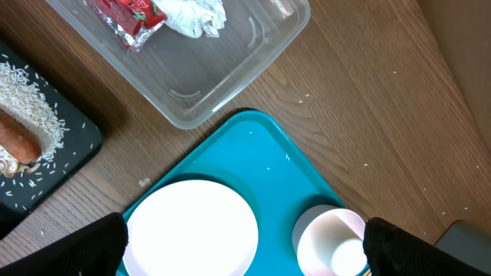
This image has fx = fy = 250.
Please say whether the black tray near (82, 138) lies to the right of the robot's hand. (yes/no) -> No.
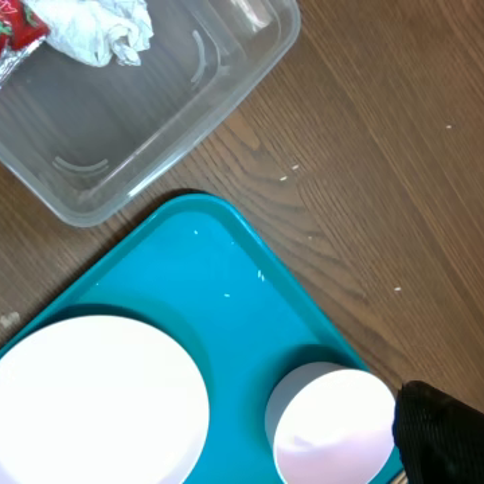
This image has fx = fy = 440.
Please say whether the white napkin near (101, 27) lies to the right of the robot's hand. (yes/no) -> No.
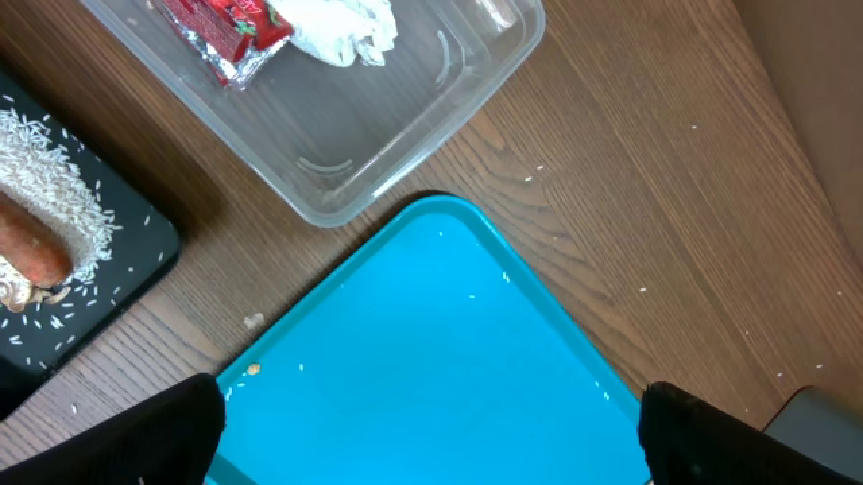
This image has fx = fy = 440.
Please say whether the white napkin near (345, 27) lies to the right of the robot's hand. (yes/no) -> No.
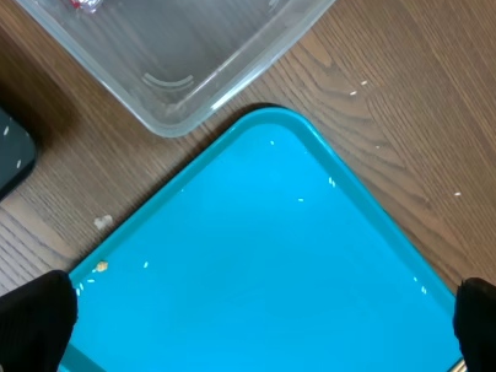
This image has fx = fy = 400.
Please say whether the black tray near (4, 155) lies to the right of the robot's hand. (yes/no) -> No.
